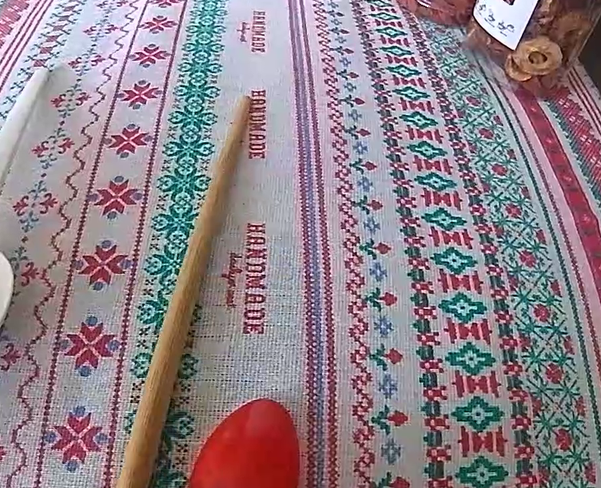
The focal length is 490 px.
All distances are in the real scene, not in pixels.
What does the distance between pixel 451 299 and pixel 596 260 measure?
0.240 feet

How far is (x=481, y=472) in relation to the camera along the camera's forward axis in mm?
122

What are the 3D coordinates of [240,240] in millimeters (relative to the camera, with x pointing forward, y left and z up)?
(157, 19, 1)

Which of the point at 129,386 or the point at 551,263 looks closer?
the point at 129,386

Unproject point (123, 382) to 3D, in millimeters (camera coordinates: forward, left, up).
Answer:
(126, 49, -37)

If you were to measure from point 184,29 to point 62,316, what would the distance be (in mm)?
158

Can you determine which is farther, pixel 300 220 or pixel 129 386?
pixel 300 220

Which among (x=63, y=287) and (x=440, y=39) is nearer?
(x=63, y=287)

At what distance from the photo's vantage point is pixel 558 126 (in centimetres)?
22.1

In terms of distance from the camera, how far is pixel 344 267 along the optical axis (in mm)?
155

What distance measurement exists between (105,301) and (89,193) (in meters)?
0.045

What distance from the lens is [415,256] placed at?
0.528ft

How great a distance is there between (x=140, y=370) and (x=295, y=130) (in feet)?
0.355

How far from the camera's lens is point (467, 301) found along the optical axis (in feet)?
0.504

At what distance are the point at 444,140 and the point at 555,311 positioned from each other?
0.268 feet

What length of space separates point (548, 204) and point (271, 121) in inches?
4.51

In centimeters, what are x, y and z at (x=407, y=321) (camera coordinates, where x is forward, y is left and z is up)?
(14.7, -3.3, -2.3)

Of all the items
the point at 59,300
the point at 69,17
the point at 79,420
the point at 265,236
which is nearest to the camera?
the point at 79,420

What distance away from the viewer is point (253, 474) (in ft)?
0.347

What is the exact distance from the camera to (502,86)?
0.233 m

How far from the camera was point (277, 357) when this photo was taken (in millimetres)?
135

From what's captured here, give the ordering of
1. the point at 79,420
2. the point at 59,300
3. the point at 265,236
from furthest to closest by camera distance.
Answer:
the point at 265,236, the point at 59,300, the point at 79,420

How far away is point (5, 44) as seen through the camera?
0.220 meters
